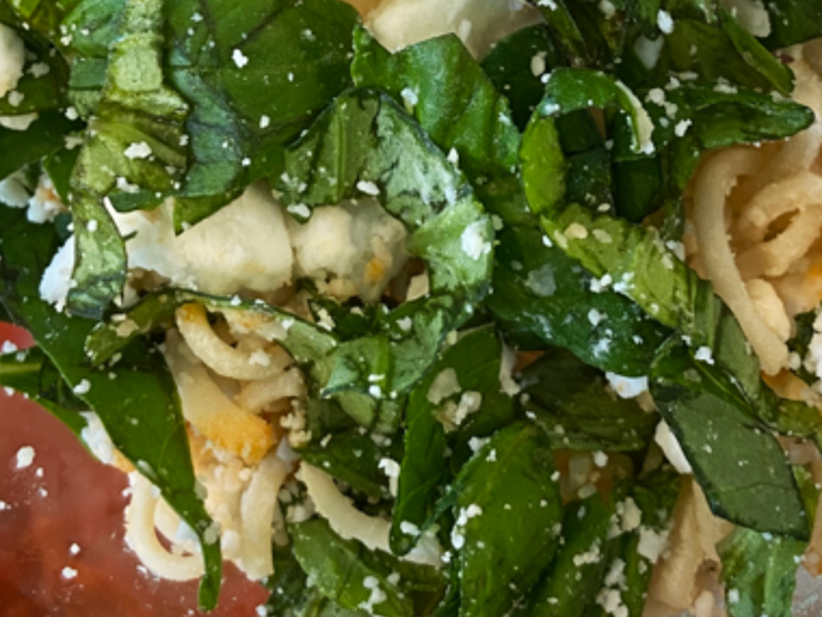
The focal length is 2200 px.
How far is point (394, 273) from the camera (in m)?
0.161
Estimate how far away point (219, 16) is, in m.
0.155
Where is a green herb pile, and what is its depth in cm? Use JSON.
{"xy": [377, 120], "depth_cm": 15.7}
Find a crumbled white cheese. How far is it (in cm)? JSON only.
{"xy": [215, 245], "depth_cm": 15.7}
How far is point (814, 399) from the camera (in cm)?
16.4
